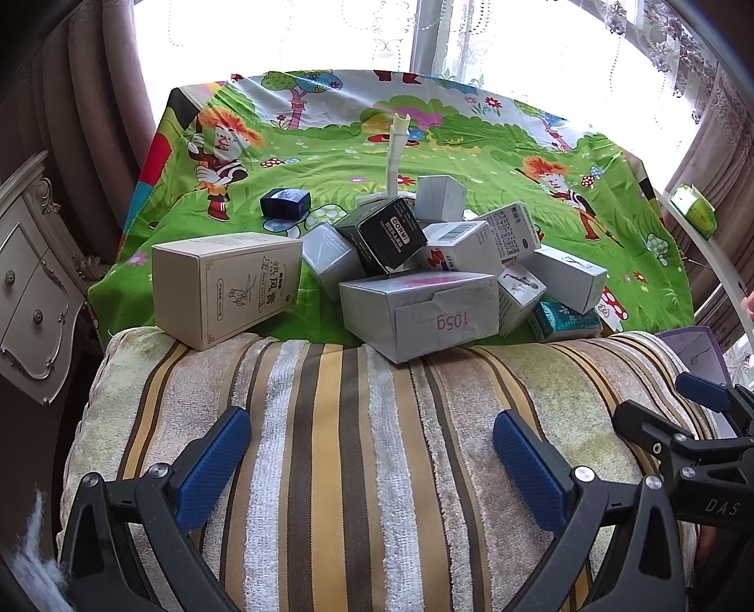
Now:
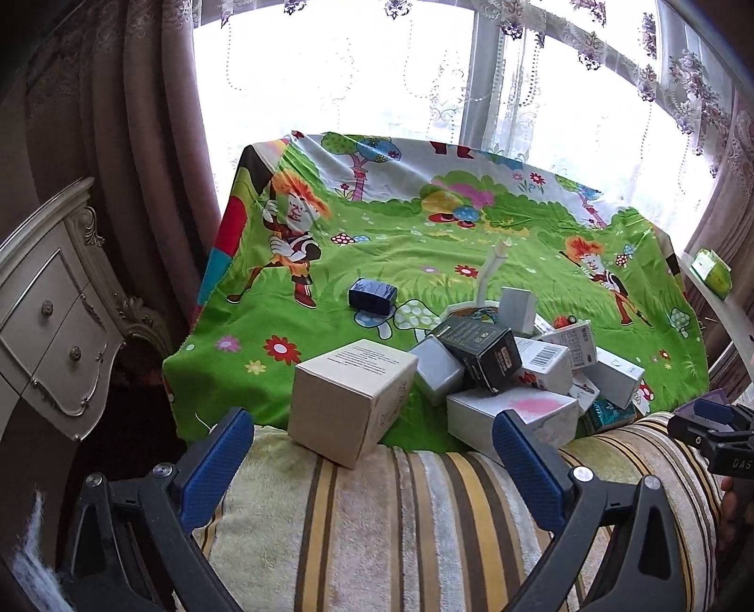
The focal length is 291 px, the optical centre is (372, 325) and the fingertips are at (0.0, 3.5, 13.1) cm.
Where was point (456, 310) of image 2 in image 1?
[364, 201]
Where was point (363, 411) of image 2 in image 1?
[195, 276]
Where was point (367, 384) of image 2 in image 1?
[205, 248]
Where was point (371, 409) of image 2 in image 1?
[200, 271]
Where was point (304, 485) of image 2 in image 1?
[151, 365]
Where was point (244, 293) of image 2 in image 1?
[163, 217]
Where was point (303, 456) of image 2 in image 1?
[163, 341]
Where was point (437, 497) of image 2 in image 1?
[275, 381]
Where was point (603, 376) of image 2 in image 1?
[550, 271]
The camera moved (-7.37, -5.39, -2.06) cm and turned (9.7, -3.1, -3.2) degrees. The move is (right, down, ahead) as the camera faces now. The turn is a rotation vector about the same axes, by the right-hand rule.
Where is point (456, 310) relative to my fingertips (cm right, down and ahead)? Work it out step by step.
In image 1: (364, 201)
Lens distortion: small
Corrected for the turn = (364, 201) rotated by (-9.7, 3.1, 3.2) degrees = (385, 256)
Disparity in x = 385 − 456 = -71 px
Pixels from centre = 385 − 372 = 13 px
Depth = (focal length × move right − pixels from centre × move ahead) / disparity = (291 × (-7.37) − 13 × (-2.06)) / (-71) = (-2144.67 − (-26.78)) / (-71) = -2117.89 / (-71) = 29.8 cm
Right of the camera ≈ 8.9 cm
Down from the camera ≈ -1.6 cm
Offset = (right, down, depth) − fingertips = (8.9, -1.6, 29.8) − (0.0, 3.5, 13.1) = (8.9, -5.1, 16.7) cm
Between the fingers? no
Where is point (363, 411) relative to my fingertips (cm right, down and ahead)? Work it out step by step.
In image 1: (195, 276)
Lens distortion: too large to triangulate
Depth ≈ 14.9 cm
Right of the camera ≈ -0.5 cm
Down from the camera ≈ 4.6 cm
Offset = (right, down, depth) − fingertips = (-0.5, 4.6, 14.9) − (0.0, 3.5, 13.1) = (-0.5, 1.1, 1.8) cm
Between the fingers? no
